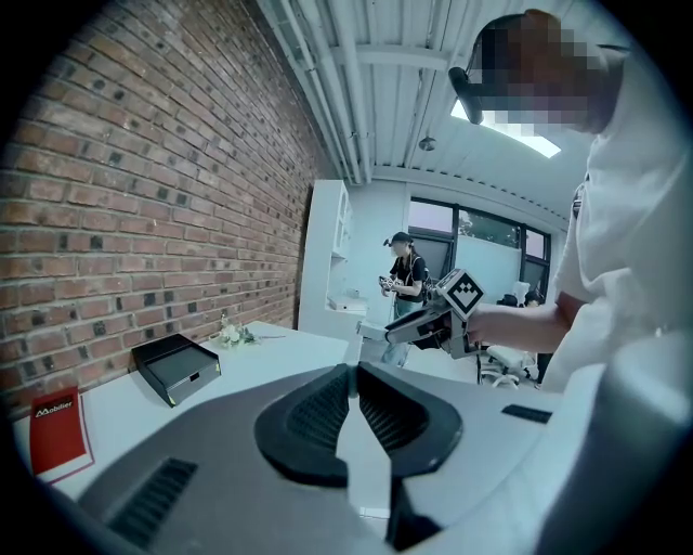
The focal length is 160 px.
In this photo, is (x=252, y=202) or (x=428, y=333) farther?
(x=252, y=202)

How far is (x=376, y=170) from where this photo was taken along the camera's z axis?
238.9 cm

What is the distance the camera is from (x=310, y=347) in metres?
0.738

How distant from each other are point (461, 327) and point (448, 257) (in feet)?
9.603

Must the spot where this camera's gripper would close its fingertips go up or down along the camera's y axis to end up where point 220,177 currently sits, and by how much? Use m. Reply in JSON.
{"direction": "up", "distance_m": 0.503}

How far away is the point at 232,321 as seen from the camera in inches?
29.34

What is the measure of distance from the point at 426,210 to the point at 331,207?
212.0cm

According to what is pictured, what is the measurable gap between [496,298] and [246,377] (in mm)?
3825

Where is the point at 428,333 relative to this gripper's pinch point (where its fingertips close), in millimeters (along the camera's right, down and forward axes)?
(131, 39, 150)

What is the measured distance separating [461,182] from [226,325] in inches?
136.28

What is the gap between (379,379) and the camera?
0.276 ft

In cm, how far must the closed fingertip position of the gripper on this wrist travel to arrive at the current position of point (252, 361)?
62.6

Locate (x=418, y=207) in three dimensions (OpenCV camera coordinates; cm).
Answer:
(126.2, -131.0, 266.1)

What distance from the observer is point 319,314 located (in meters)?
1.410

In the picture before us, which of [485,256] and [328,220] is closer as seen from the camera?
[328,220]

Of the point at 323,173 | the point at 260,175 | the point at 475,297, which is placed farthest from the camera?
the point at 323,173

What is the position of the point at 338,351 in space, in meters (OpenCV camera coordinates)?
(-0.047, 0.339, 0.736)

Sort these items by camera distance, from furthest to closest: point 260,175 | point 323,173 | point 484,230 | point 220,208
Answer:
point 484,230 → point 323,173 → point 260,175 → point 220,208

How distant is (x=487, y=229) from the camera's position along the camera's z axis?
250.0 cm

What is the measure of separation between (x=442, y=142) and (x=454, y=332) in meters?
2.487

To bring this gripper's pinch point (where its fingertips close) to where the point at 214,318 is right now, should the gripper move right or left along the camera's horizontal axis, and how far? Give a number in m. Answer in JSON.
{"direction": "left", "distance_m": 0.635}

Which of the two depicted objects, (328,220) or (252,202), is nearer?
(252,202)

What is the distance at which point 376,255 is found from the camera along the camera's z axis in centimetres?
250.8

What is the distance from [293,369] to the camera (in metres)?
0.553

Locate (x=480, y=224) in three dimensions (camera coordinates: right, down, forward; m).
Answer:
(2.507, -1.056, 2.519)

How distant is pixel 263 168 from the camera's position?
0.778 metres

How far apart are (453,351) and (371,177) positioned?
2.823 m
